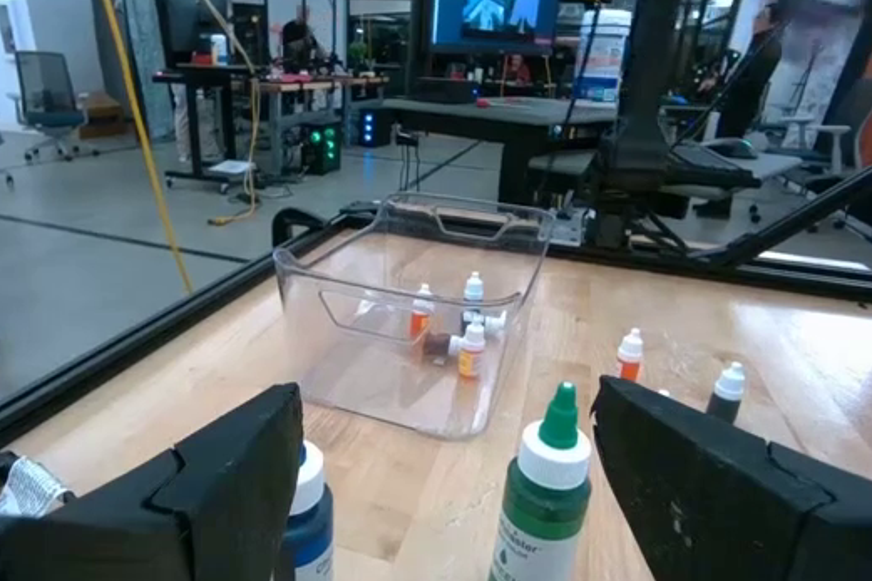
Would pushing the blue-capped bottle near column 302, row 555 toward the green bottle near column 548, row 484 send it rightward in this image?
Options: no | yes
yes
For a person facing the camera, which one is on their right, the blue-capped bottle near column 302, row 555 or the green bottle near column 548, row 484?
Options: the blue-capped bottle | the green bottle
the blue-capped bottle
